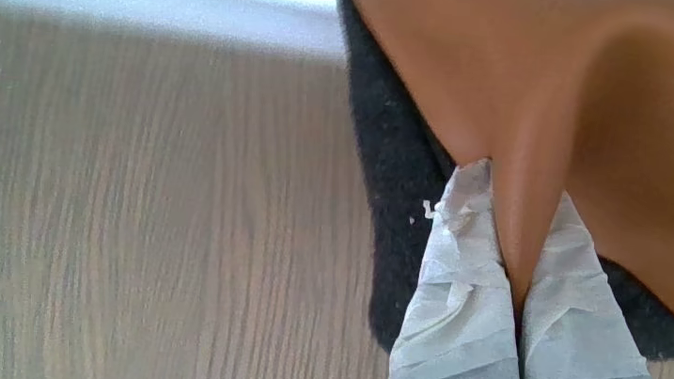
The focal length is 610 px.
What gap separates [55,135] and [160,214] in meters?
0.065

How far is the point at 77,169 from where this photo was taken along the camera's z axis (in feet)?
1.146

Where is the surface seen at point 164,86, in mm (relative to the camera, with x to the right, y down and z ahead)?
(-91, -55, 355)

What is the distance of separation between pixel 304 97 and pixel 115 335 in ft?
0.545

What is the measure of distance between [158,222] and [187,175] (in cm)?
3.0

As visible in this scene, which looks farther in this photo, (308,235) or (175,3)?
(308,235)

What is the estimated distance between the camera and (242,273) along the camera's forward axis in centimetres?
36.1

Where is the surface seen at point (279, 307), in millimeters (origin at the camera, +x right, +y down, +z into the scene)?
(-32, 68, 364)

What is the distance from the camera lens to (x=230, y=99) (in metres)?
0.360

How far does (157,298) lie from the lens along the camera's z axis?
1.162ft

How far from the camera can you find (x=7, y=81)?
344 mm

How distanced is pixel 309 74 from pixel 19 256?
0.179m

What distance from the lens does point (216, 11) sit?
1.018 feet

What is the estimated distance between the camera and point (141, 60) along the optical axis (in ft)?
1.160

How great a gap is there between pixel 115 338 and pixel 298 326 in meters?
0.097

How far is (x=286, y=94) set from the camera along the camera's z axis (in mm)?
365

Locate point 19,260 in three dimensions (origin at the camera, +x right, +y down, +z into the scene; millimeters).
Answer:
(-161, 37, 345)

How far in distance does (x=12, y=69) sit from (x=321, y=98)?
0.156 m

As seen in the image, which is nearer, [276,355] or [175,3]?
[175,3]

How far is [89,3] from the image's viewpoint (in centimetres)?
31.2
